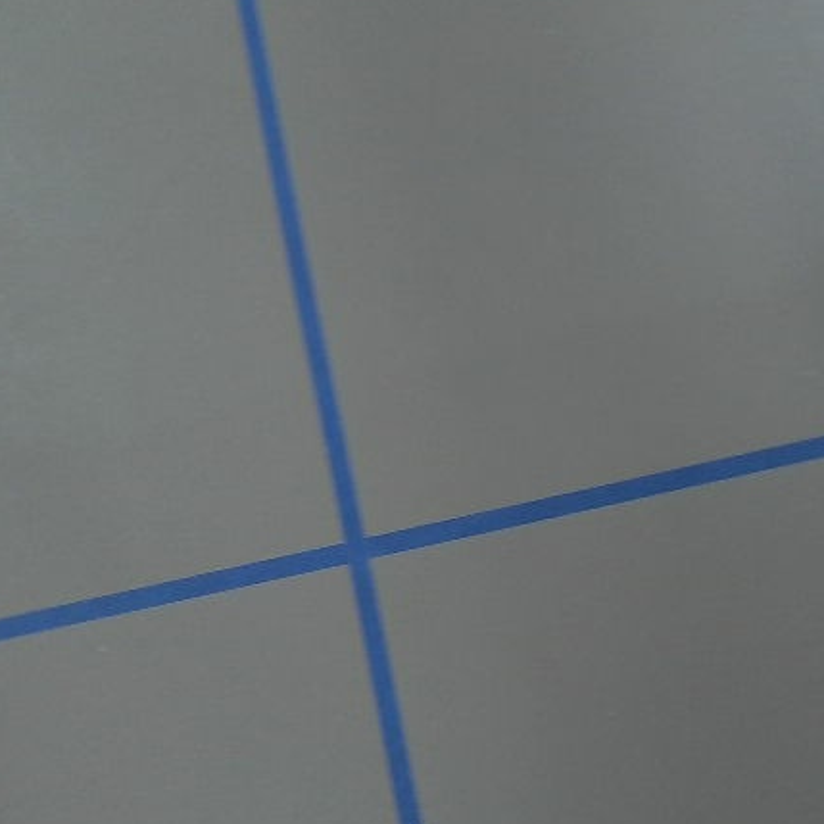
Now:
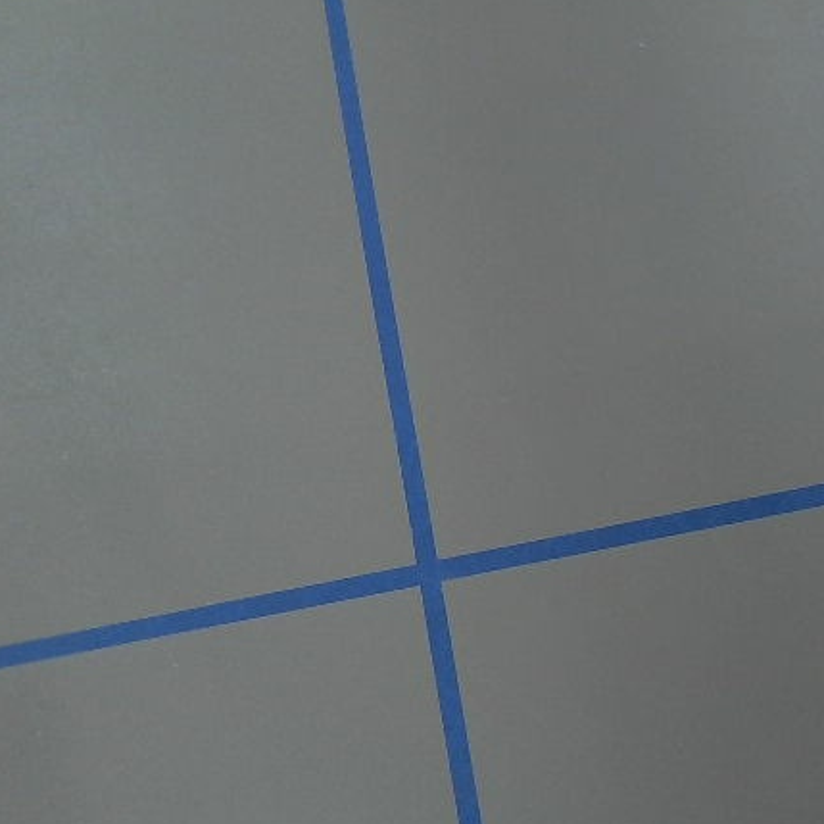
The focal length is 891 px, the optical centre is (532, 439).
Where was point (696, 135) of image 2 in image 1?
[751, 77]
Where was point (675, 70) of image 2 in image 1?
[729, 7]
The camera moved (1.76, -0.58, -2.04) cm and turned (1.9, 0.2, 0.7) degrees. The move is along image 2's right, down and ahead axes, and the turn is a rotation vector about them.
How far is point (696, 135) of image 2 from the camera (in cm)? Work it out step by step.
Match in image 1: (751, 77)
Lens distortion: small
With the camera's turn undone = (751, 77) rotated by (-1.9, -0.2, -0.7) degrees = (741, 109)
Parallax in x = 741 - 696 = 45 px
Pixels from centre = 741 - 532 = 209 px
Depth = (focal length * move right - pixels from centre * move ahead) / parallax = (891 * 1.76 - 209 * (-2.04)) / 45 = (1568.16 - (-426.36)) / 45 = 1994.52 / 45 = 44.3 cm
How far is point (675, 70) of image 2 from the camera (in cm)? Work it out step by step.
Match in image 1: (729, 7)
Lens distortion: small
With the camera's turn undone = (729, 7) rotated by (-1.9, -0.2, -0.7) degrees = (718, 41)
Parallax in x = 718 - 675 = 43 px
Pixels from centre = 718 - 532 = 186 px
Depth = (focal length * move right - pixels from centre * move ahead) / parallax = (891 * 1.76 - 186 * (-2.04)) / 43 = (1568.16 - (-379.44)) / 43 = 1947.6 / 43 = 45.3 cm
